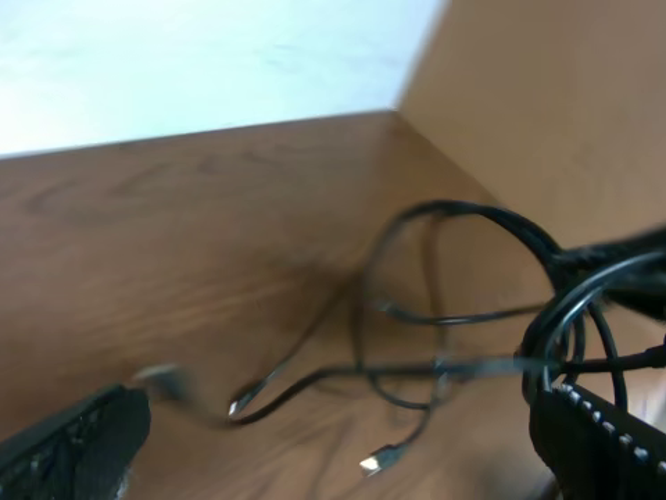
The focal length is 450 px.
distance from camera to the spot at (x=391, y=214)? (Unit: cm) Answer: Roughly 80 cm.
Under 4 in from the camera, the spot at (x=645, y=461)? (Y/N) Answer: Y.
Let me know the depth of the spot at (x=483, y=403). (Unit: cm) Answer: 58 cm or so.
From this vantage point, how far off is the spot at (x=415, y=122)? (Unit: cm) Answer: Maybe 108 cm.
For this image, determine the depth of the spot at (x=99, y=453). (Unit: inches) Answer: Estimated at 3 in.
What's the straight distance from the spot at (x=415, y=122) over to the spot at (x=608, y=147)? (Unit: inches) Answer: Roughly 17 in.
